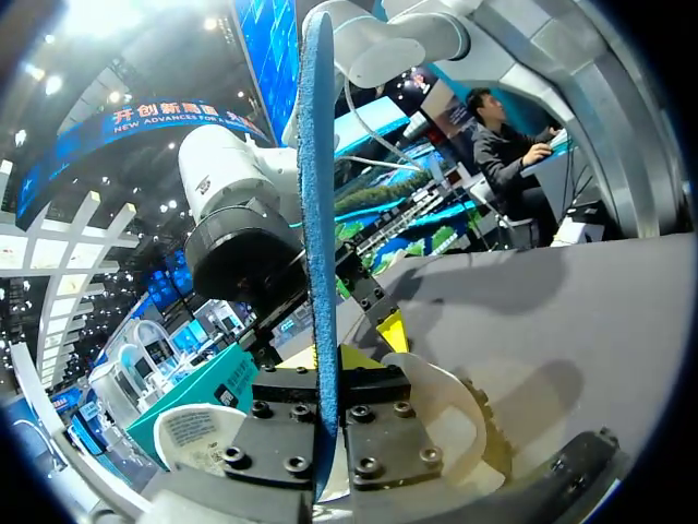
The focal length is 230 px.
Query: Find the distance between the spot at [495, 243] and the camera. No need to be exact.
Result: The spot at [495, 243] has a depth from the camera of 203 centimeters.
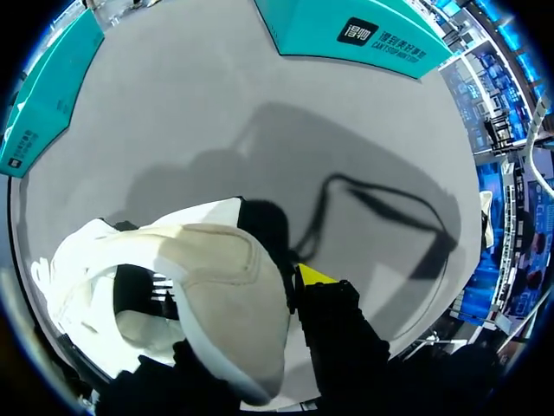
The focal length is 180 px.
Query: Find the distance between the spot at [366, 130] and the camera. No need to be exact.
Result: The spot at [366, 130] has a depth from the camera of 23 centimeters.
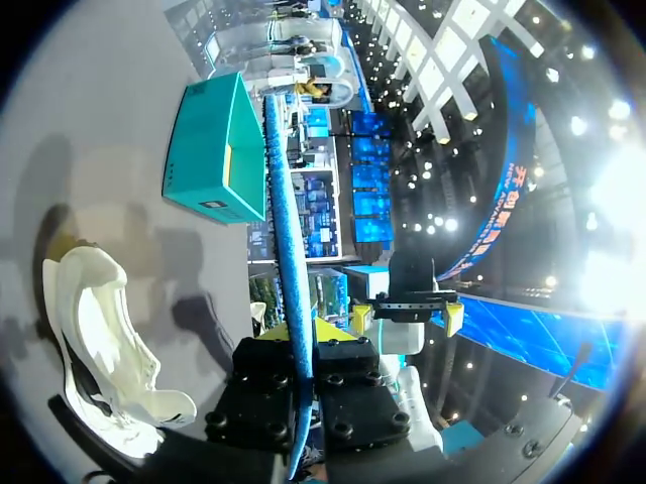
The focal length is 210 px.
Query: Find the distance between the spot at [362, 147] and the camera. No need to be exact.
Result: The spot at [362, 147] has a depth from the camera of 665 centimeters.
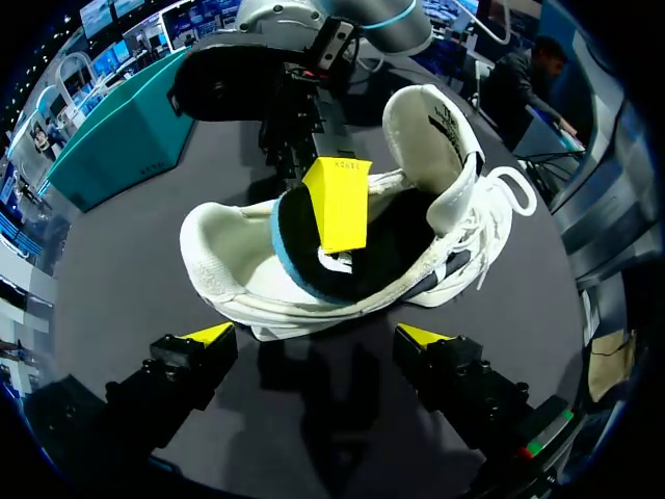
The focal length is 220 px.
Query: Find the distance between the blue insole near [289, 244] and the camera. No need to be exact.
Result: The blue insole near [289, 244] has a depth from the camera of 9 centimeters.
